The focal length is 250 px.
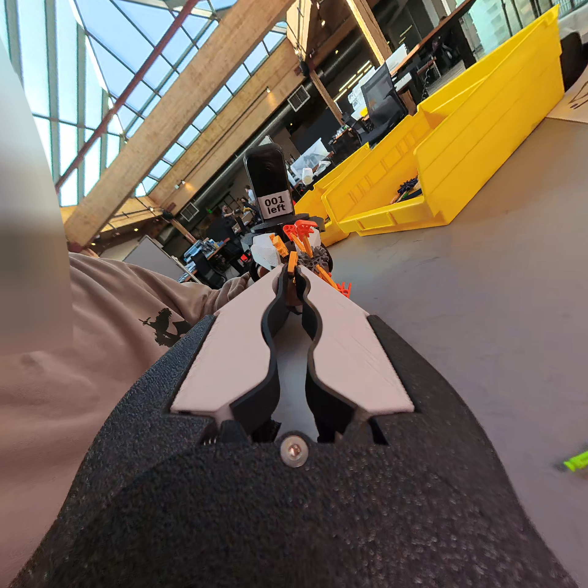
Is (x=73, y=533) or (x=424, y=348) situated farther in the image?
(x=424, y=348)

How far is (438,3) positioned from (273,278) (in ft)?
26.03

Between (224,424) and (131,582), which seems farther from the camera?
(224,424)

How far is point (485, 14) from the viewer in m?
3.80

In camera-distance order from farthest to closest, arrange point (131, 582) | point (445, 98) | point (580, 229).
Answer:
point (445, 98)
point (580, 229)
point (131, 582)

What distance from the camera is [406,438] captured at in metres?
0.06

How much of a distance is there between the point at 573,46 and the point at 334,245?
0.42 meters

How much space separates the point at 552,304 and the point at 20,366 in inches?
16.67

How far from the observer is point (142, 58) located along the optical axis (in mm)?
4877

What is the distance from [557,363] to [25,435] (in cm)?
37.1

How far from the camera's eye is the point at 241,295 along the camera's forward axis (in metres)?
0.11

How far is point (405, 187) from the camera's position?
1.511 feet

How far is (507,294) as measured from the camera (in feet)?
0.61

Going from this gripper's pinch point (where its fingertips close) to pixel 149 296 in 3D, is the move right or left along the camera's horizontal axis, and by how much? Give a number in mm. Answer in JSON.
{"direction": "left", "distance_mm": 224}

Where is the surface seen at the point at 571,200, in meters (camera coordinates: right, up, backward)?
(0.234, 0.079, -0.208)

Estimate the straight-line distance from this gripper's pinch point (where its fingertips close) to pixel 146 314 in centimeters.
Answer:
30.8

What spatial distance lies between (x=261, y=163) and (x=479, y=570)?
307 millimetres

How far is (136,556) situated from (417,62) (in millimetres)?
3647

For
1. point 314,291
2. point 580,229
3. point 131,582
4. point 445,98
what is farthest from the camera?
point 445,98

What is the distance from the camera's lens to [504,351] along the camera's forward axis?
0.519 ft

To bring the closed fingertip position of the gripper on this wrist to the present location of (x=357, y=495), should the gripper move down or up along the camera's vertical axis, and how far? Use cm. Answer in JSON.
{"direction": "down", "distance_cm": 5.2}

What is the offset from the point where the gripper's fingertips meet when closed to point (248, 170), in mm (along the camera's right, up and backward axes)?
(-51, 124, -124)

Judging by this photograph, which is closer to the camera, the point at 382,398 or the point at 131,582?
the point at 131,582

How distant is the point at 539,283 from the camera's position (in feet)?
0.57

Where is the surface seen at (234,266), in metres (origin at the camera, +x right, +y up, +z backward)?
(-1.200, 0.552, -4.970)

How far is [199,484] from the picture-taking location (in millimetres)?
47

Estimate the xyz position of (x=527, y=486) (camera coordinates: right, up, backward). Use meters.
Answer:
(0.105, -0.087, -0.111)
